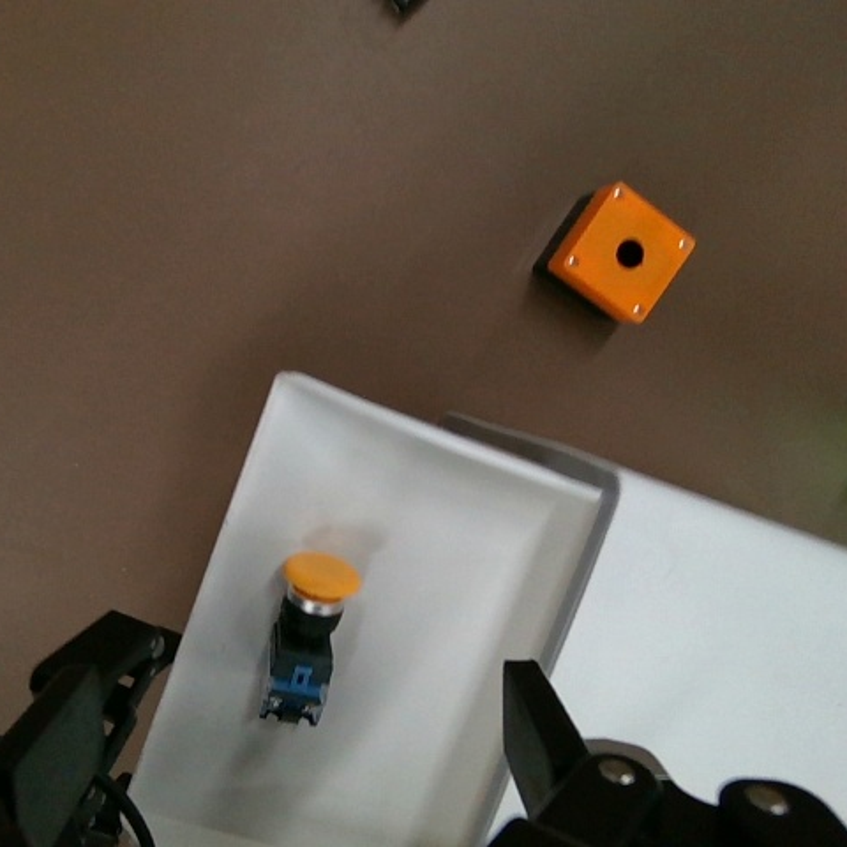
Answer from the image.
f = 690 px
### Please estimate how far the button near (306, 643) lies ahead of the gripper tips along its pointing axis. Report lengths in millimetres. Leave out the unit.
188

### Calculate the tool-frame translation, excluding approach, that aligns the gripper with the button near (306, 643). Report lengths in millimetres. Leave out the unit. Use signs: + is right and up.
[-10, -77]

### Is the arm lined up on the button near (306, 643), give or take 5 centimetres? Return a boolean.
false

